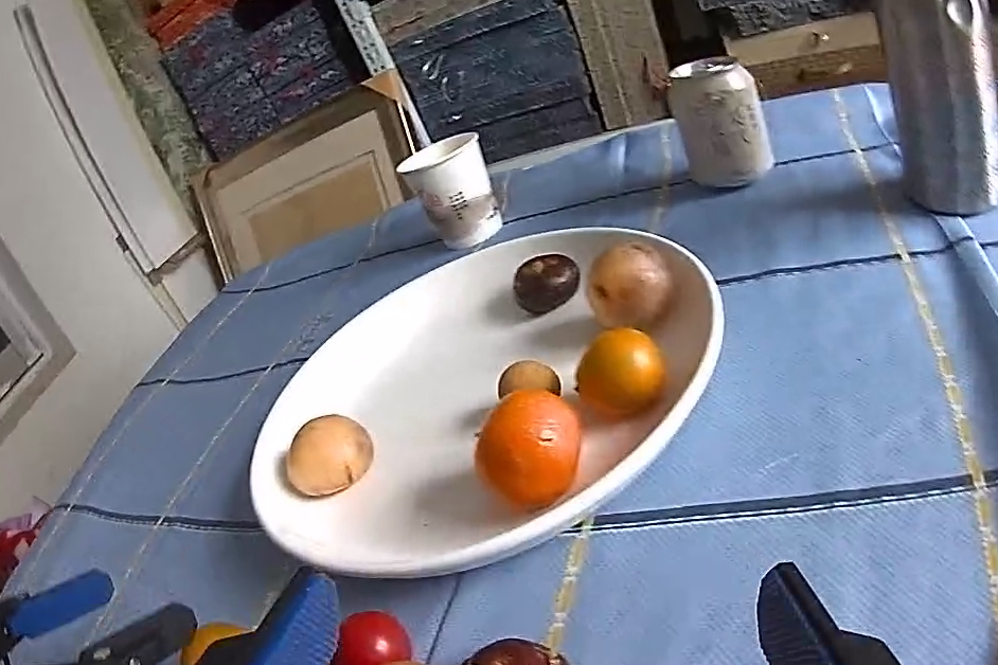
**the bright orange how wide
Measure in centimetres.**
3.9 centimeters.

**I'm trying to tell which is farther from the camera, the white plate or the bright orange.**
The white plate.

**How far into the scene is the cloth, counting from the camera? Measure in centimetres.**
26.9 centimeters.

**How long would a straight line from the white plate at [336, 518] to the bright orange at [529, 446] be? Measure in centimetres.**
12.3 centimeters.

